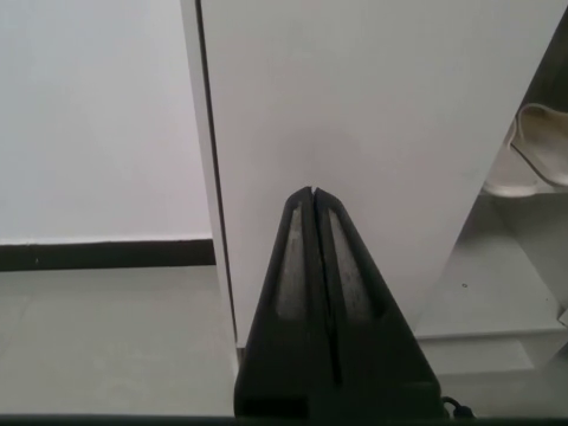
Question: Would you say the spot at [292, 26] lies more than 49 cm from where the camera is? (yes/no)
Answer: no

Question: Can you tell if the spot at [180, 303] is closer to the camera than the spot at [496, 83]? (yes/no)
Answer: no

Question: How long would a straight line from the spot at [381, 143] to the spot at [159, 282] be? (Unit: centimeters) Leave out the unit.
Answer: 62.1

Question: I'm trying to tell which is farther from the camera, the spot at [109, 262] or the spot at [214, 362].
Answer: spot at [109, 262]

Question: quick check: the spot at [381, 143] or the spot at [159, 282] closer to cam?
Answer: spot at [381, 143]

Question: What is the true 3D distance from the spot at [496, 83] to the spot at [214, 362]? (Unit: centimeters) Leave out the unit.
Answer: 60.8

